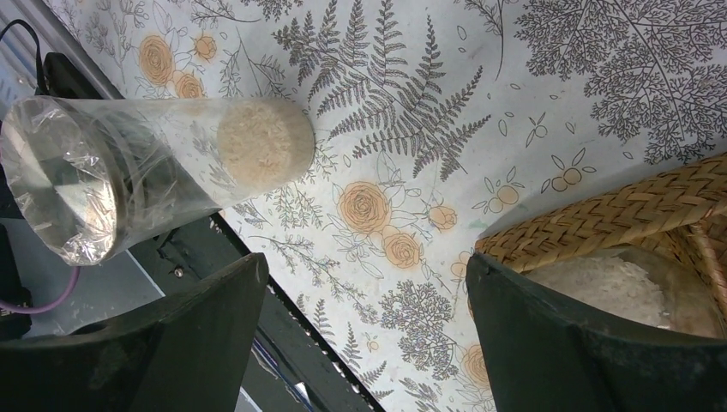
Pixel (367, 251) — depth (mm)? I'd say 278 mm.
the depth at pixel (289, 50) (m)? 0.256 m from the camera.
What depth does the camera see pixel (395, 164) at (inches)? I'd say 9.8 in.
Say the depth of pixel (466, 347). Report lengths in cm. Roughly 26.9 cm.
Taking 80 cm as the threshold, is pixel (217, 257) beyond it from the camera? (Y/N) N
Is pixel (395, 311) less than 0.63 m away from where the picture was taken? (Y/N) Y
